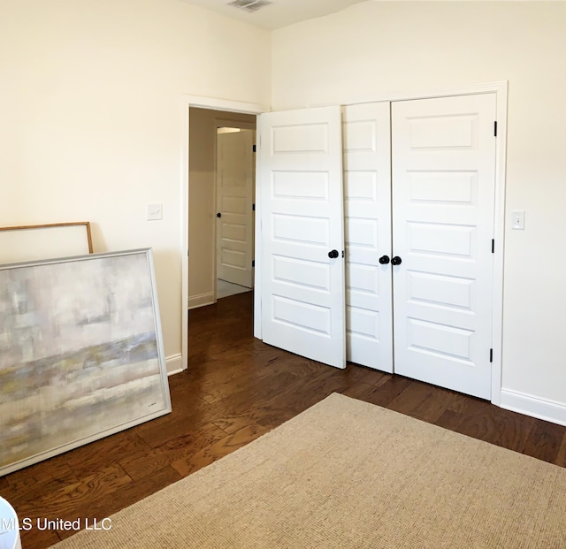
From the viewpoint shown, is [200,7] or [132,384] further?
[200,7]

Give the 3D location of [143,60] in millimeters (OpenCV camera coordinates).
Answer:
(-981, -1508, 3309)

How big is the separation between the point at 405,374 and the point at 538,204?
1.58 m

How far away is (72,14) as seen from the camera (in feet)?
9.58

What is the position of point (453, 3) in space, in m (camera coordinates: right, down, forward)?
(1.13, -1.79, 3.11)

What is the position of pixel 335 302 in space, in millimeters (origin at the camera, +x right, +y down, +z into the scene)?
(432, 232, 3855)

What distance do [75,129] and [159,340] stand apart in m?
1.47

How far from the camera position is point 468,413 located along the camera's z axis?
124 inches

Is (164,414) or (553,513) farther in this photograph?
(164,414)

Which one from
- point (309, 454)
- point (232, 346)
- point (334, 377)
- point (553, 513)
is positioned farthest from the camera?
point (232, 346)

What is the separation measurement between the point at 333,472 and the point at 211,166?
4211 millimetres

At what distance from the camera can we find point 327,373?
3.81 meters

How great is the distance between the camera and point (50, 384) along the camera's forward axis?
2.67 m

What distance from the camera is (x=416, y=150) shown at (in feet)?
11.2

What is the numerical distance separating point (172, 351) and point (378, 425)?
1.73 m

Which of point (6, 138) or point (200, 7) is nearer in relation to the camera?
point (6, 138)

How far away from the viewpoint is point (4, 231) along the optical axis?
275cm

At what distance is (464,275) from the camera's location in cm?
329

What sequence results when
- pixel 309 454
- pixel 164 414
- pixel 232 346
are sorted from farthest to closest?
1. pixel 232 346
2. pixel 164 414
3. pixel 309 454

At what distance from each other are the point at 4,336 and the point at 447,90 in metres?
3.14

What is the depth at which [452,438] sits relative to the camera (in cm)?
281

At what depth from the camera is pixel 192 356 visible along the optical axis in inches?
163

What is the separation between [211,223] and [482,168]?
11.7 feet
